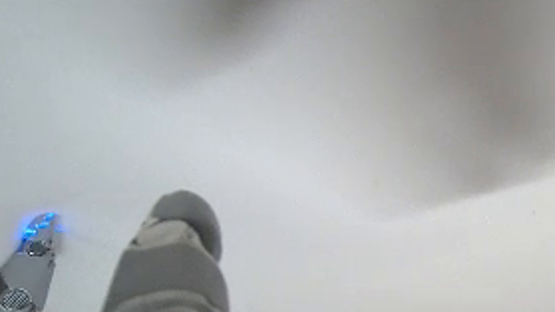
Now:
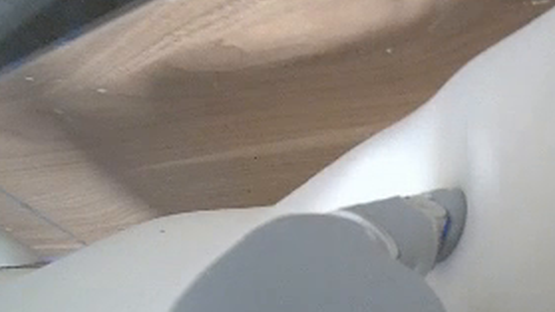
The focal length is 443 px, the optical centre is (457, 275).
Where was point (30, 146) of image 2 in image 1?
out of view
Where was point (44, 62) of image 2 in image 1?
out of view
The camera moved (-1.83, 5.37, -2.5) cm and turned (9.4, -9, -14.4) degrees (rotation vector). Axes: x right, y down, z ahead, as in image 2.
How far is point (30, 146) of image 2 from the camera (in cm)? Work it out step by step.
Match in image 1: out of view, so can't triangulate
Estimated depth ≈ 47.5 cm
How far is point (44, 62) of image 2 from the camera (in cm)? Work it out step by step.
Match in image 1: out of view, so can't triangulate
Estimated depth ≈ 35.6 cm
